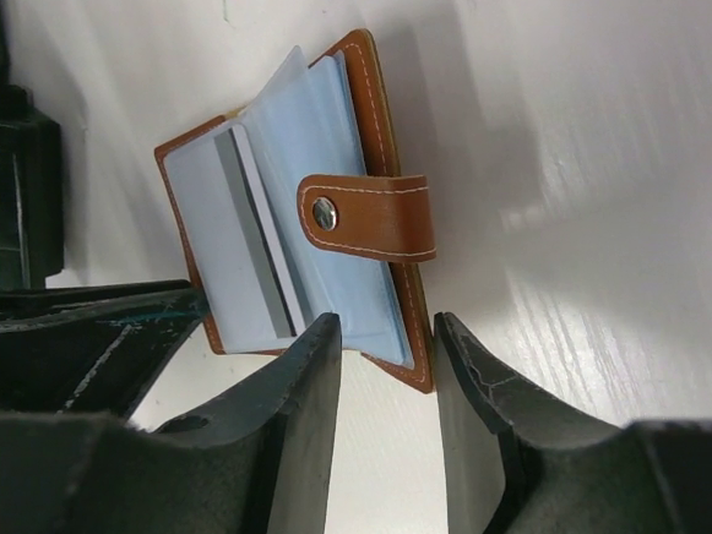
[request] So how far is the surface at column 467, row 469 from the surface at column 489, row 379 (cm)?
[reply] 1.6 centimetres
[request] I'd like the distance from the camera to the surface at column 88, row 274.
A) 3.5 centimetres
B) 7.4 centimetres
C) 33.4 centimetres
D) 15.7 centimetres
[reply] C)
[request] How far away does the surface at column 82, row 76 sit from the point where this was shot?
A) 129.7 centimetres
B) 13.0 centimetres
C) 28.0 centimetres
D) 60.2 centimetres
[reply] C)
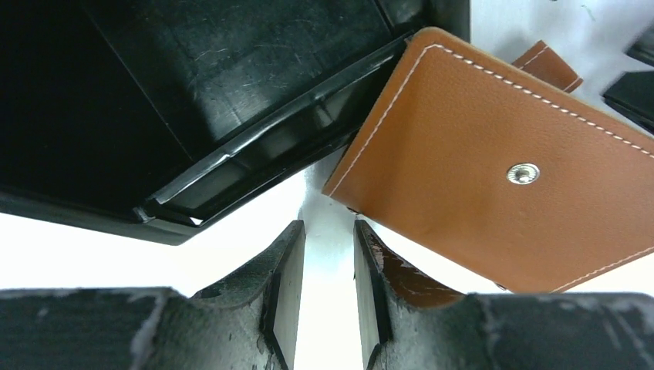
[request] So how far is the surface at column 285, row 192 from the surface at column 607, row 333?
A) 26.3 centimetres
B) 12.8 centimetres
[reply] B)
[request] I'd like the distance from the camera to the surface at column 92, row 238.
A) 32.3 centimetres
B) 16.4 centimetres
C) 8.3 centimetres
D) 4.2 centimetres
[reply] B)
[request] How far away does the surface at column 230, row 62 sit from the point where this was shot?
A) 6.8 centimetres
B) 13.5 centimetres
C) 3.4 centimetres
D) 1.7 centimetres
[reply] B)
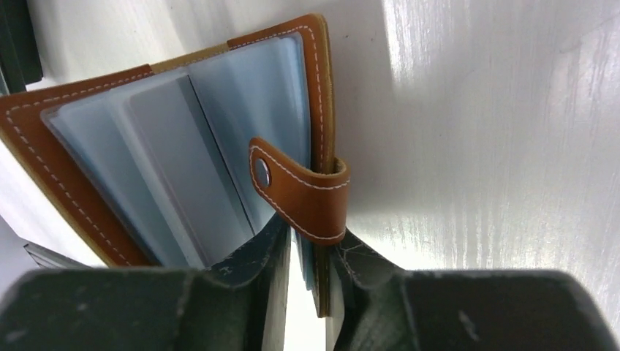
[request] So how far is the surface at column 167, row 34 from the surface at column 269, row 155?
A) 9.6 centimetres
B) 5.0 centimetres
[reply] A)
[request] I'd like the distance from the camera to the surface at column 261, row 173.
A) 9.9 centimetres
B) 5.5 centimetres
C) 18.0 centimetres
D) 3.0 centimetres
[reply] A)
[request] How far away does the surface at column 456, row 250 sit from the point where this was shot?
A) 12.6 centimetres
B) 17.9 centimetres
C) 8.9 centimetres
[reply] A)
